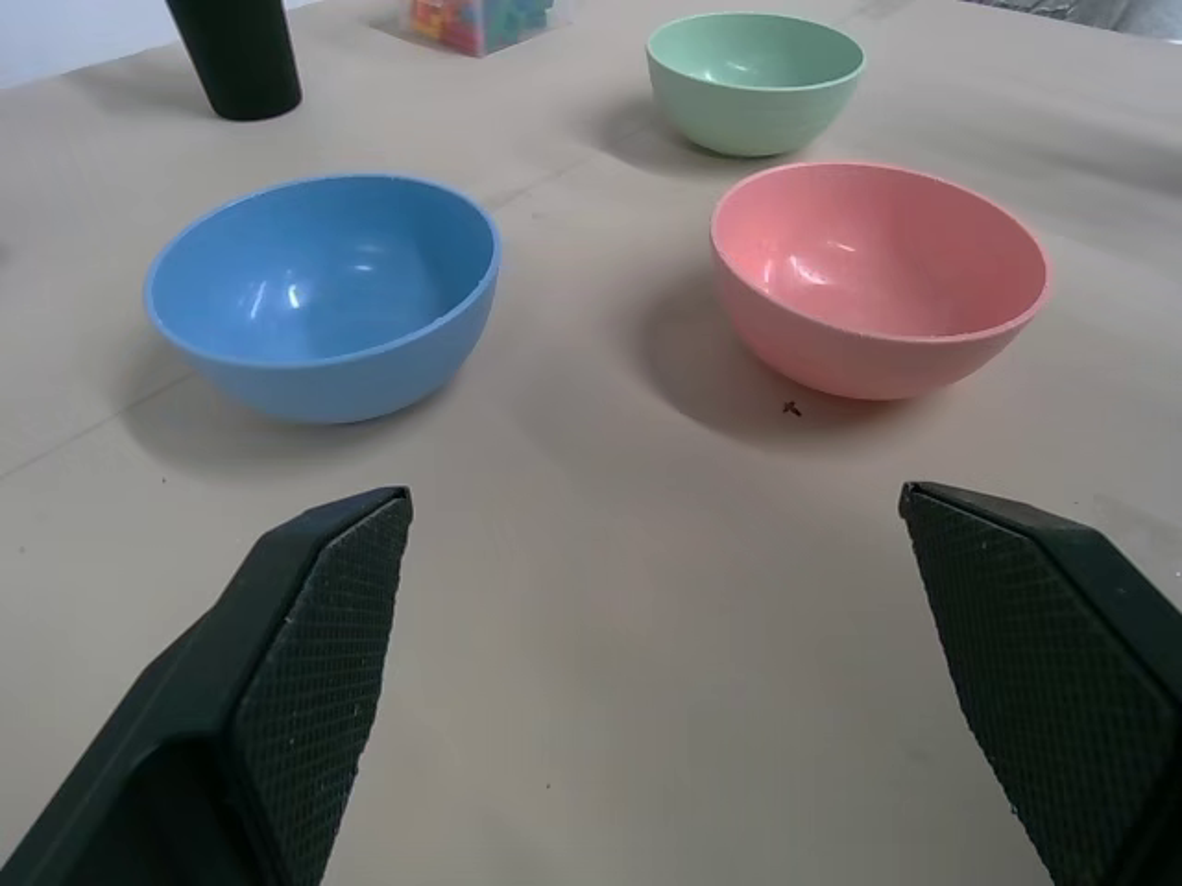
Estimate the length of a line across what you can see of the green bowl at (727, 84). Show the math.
Real size ~ 11.6 cm
Edge pixels: (652, 84), (854, 84)
Size in pixels = 854 - 652 = 202 px
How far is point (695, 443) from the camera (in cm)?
29.6
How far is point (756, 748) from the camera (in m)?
0.208
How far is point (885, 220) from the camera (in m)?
0.352
